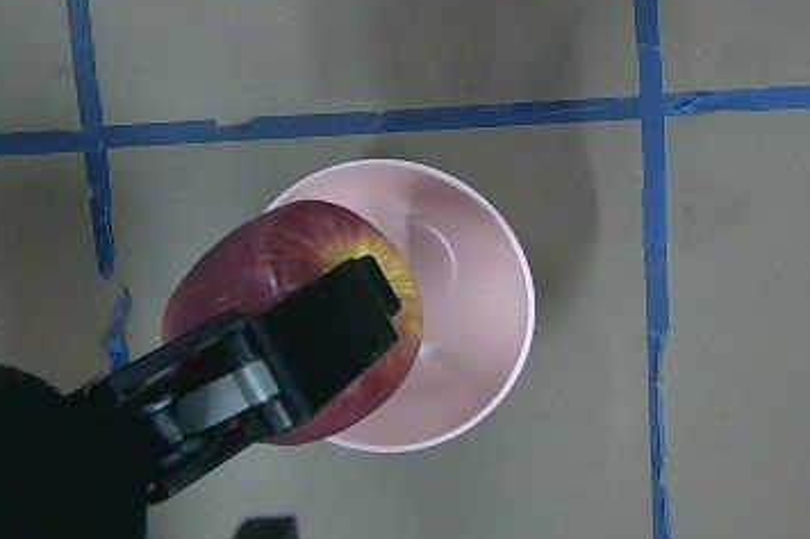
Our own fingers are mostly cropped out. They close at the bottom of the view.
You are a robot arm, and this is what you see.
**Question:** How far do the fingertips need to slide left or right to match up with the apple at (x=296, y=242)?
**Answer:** Left by 3.5 inches

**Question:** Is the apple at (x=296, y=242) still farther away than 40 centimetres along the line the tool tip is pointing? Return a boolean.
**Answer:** False

